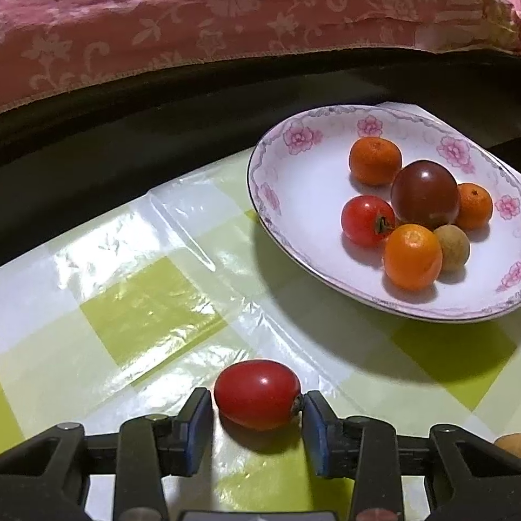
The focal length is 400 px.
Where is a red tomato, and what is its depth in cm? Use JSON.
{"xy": [255, 392], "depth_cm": 14.5}
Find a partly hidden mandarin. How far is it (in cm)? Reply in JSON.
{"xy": [412, 251], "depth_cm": 17.9}
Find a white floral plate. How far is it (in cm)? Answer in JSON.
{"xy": [301, 185], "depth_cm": 23.7}
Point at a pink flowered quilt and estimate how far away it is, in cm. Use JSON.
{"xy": [0, 31], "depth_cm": 14.3}
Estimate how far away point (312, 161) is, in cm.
24.8
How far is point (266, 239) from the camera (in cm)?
22.5
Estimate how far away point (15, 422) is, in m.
0.153
